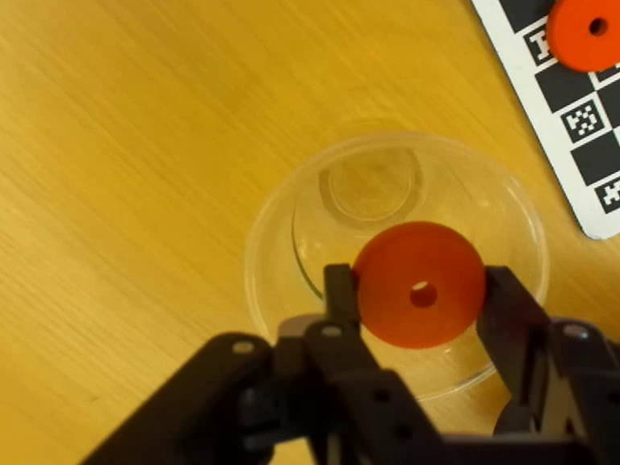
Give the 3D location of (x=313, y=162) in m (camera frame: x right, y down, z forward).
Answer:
(0.002, -0.034, 0.283)

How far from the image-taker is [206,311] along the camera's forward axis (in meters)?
0.32

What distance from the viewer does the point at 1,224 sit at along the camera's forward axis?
0.994 feet

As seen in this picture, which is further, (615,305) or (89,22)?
(615,305)

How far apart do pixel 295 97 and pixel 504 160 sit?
0.341 feet

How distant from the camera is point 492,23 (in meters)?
0.25

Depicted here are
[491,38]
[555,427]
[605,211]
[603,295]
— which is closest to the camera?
[555,427]

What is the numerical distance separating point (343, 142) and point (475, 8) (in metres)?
0.08

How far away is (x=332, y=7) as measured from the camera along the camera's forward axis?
0.26m

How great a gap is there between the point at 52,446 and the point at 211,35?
0.26m

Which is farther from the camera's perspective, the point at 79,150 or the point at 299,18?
the point at 79,150

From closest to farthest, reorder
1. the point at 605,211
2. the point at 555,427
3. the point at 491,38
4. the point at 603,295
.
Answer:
the point at 555,427
the point at 491,38
the point at 605,211
the point at 603,295

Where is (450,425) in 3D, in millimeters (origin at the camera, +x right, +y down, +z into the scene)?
(81, 112, 343)

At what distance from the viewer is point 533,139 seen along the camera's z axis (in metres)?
0.28

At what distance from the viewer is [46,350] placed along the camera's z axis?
1.085 ft

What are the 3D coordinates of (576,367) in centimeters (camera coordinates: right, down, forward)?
(4.9, 2.5, 10.9)

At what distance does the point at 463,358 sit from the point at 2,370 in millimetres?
258

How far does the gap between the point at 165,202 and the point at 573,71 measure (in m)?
0.20

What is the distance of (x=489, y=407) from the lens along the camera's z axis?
33.7 centimetres

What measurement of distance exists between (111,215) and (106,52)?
0.261 feet

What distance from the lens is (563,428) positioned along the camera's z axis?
10.3 centimetres

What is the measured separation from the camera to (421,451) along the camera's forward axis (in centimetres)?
8.4

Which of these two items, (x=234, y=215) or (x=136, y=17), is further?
(x=234, y=215)
